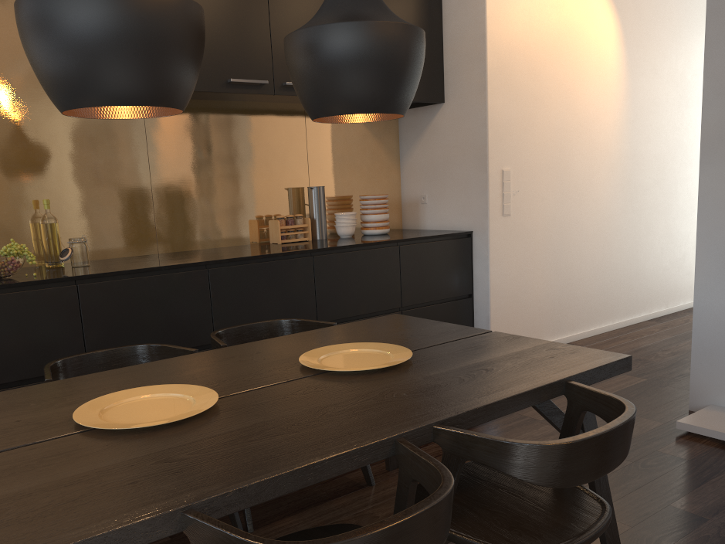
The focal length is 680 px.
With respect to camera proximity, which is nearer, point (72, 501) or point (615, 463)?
point (72, 501)

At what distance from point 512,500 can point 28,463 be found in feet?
3.77

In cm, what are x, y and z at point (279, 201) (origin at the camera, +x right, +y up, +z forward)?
(-54, 45, 444)

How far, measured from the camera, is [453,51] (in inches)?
178

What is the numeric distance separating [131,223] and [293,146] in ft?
3.86

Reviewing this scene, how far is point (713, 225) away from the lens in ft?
10.8

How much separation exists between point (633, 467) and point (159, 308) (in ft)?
7.38

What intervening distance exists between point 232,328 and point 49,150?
1.58m

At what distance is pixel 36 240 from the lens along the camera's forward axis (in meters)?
3.56

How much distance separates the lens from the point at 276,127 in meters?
4.39

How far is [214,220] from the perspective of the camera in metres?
4.17

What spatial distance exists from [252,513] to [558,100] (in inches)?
138

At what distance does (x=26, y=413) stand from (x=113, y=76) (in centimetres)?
90

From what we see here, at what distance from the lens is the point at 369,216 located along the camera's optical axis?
4579mm

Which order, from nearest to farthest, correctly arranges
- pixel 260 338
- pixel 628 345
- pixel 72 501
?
pixel 72 501
pixel 260 338
pixel 628 345

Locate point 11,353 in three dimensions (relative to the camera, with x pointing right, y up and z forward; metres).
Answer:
(-1.49, -0.35, 2.88)

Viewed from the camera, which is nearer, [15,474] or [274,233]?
[15,474]

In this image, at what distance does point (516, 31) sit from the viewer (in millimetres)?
4448

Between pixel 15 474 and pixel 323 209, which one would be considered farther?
pixel 323 209

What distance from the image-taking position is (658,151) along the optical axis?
5.59 m

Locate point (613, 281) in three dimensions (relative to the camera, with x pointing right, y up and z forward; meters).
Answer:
(1.96, -0.08, 5.35)

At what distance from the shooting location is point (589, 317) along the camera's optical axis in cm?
519

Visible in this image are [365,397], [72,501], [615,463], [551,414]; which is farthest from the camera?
[551,414]
